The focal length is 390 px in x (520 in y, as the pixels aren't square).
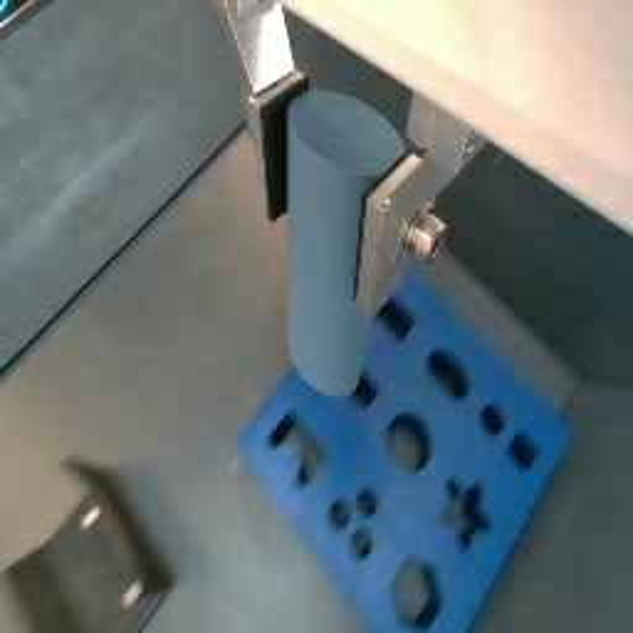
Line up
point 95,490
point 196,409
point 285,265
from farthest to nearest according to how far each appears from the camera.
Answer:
point 285,265
point 196,409
point 95,490

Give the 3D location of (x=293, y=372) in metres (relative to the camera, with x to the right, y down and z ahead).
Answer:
(-0.017, 0.043, 0.392)

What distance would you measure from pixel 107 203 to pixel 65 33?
0.15 metres

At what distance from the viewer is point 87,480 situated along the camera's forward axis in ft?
1.18

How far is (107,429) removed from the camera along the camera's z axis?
1.427ft

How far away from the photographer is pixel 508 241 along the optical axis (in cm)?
41.4

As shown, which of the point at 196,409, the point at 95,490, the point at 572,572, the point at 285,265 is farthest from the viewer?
the point at 285,265

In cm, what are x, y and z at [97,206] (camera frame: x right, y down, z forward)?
(-26.6, -10.4, 48.1)

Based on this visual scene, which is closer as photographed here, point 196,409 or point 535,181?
point 535,181

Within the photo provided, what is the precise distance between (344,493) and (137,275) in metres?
0.33

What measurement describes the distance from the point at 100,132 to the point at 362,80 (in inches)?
12.74

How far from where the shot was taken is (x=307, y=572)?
381mm

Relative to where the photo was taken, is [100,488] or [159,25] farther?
[159,25]

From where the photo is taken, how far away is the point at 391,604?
0.33 metres

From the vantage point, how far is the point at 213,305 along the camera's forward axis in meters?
0.47

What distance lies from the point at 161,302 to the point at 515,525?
1.379 ft

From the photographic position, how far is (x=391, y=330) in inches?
17.60

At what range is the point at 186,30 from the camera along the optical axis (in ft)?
1.66

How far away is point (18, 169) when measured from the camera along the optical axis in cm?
44.0

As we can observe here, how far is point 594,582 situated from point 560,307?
0.20 metres

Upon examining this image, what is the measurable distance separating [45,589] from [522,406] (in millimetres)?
480

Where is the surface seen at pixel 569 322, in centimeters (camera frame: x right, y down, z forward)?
(27.5, 0.5, 40.3)

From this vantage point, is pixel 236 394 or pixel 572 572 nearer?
pixel 572 572
